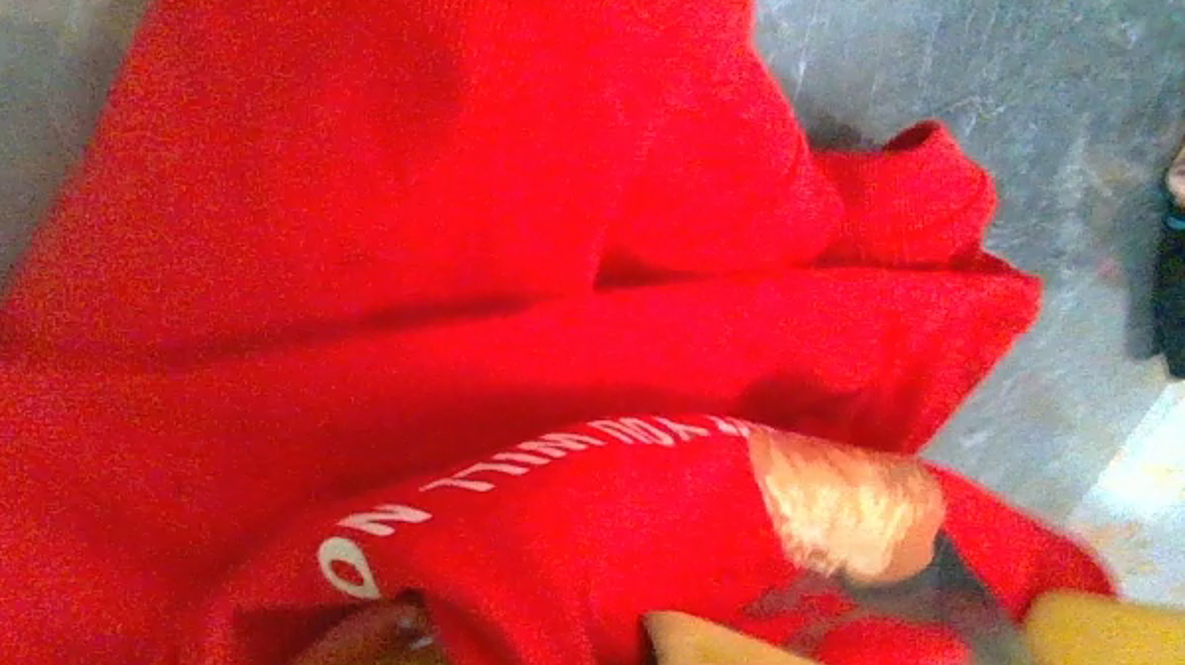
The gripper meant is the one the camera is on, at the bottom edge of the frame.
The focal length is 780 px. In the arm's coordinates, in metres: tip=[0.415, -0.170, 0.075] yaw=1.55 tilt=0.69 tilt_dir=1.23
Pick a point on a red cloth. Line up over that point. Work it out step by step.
Red cloth: at (449, 178)
Going straight down, the gripper lands at: (343, 413)
Gap right in the picture ≈ 0.014 m
Gap up in the picture ≈ 0.044 m
Picture right, in the arm's axes = (cos(yaw), sin(yaw)) = (cos(1.55), sin(1.55)) = (0.021, 1.000)
Picture up, in the arm's axes = (-sin(yaw), cos(yaw)) = (-1.000, 0.021)
Move = gap right × picture right + gap up × picture up = 0.014 × (0.021, 1.000) + 0.044 × (-1.000, 0.021) = (-0.044, 0.015) m
New position = tip + move = (0.415, -0.170) + (-0.044, 0.015) = (0.371, -0.155) m
Distance to move = √((-0.044)² + 0.015²) = 0.046 m
Already lined up (within 0.02 m)? 0.046 ≥ 0.02, so no
